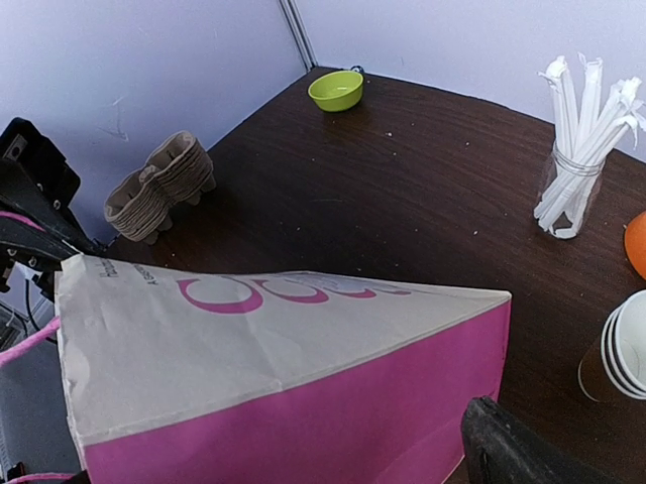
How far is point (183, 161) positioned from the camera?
53.0 cm

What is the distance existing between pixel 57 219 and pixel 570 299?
1.537 feet

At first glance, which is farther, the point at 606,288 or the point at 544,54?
the point at 544,54

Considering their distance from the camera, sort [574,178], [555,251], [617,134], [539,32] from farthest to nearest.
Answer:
[539,32] > [555,251] > [574,178] > [617,134]

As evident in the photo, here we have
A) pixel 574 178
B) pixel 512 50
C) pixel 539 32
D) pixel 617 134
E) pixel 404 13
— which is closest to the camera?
pixel 617 134

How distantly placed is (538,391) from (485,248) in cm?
18.8

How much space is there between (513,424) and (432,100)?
0.643 m

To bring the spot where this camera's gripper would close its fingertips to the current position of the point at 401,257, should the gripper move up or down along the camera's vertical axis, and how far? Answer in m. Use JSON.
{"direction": "up", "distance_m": 0.032}

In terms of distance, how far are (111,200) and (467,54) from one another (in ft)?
2.336

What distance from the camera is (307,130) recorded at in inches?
25.81

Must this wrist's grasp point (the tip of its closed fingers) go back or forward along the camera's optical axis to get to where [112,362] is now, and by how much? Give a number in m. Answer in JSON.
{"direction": "back", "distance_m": 0.019}

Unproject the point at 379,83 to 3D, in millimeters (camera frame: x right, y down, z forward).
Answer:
(113, -343, 695)

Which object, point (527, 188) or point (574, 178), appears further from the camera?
point (527, 188)

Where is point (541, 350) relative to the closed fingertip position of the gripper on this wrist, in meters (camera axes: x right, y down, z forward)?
(0.229, 0.065, 0.215)

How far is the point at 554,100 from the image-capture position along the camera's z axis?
10.13 inches

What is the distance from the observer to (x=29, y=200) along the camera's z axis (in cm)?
13.1

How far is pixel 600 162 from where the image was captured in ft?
0.872

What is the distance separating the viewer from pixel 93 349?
0.246 ft

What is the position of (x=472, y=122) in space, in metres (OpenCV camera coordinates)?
(0.253, -0.204, 0.539)

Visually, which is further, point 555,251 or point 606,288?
point 555,251

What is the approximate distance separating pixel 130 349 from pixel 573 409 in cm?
38.2

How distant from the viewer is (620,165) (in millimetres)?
399

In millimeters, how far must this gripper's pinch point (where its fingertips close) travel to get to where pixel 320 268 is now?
361

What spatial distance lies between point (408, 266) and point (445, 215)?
9.4cm

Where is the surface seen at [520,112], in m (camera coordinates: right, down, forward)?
(0.348, -0.230, 0.524)

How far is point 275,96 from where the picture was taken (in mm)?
865

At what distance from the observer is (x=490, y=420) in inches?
2.94
